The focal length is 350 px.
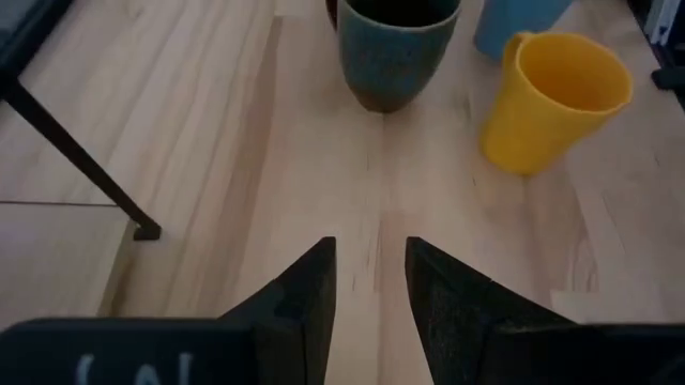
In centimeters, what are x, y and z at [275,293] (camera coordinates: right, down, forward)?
(-1.4, 2.0, 6.9)

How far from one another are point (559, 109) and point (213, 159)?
28.9 centimetres

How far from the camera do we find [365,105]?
0.351 m

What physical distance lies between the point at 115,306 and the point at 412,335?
224 millimetres

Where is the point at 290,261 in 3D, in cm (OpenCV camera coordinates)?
(-4.4, 5.4, 28.2)

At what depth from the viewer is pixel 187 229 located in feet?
0.950

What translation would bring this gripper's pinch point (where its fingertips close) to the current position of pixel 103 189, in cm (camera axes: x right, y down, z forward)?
(-16.1, -2.3, 10.5)

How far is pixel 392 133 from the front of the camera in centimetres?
35.0

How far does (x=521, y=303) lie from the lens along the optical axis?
6.5 centimetres

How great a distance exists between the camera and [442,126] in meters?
0.357

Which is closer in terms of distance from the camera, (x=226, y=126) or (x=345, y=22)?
(x=345, y=22)

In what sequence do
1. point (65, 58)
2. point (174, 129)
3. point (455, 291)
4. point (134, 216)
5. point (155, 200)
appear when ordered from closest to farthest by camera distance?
point (455, 291) → point (134, 216) → point (155, 200) → point (174, 129) → point (65, 58)

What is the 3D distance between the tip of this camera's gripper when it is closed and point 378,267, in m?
0.179

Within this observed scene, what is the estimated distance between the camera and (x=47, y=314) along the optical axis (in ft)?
0.693

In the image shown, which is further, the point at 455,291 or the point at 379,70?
the point at 379,70

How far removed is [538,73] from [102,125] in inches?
16.16

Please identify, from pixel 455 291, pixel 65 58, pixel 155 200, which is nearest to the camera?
pixel 455 291

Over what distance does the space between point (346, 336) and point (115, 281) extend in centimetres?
16.4

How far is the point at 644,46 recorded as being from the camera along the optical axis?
0.433 meters

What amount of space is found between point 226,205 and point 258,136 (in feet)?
0.258

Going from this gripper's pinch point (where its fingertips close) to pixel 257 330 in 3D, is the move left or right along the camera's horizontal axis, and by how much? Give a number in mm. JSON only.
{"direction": "left", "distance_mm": 19}

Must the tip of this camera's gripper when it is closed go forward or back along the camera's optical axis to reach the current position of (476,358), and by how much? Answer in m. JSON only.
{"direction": "back", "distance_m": 0.046}

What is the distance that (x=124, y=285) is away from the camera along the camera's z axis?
265 millimetres

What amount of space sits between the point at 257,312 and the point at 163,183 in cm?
28.9

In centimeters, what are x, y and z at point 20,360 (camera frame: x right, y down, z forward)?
(-3.3, 1.7, 3.5)

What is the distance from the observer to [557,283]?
286mm

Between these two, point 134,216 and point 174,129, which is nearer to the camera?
point 134,216
